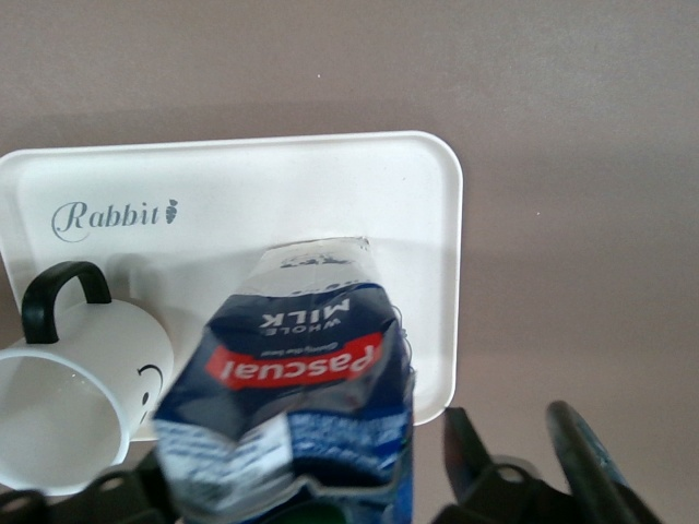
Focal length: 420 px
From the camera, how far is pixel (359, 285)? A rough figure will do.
Pixel (359, 285) sits about 0.18 m away.
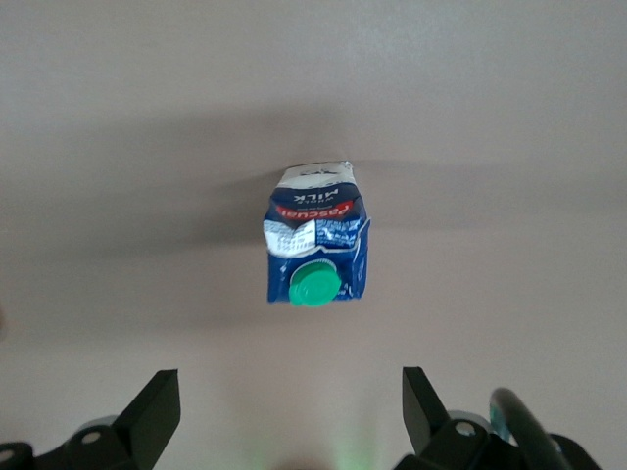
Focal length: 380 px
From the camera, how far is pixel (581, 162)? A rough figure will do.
Pixel (581, 162) sits about 0.41 m away.
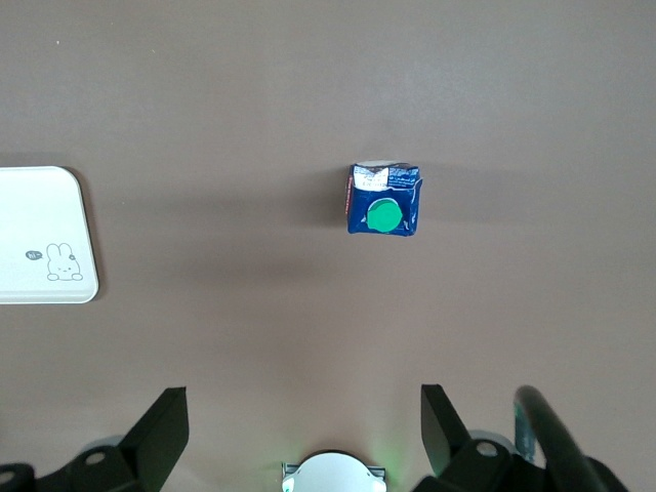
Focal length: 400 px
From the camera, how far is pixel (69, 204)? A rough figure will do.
Pixel (69, 204) sits about 0.60 m away.
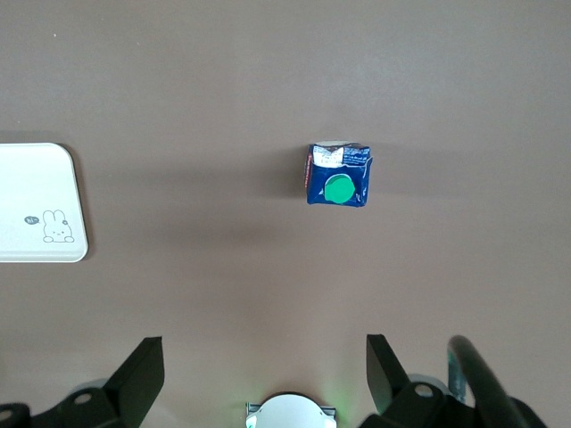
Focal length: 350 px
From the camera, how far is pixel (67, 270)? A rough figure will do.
Pixel (67, 270) sits about 0.65 m away.
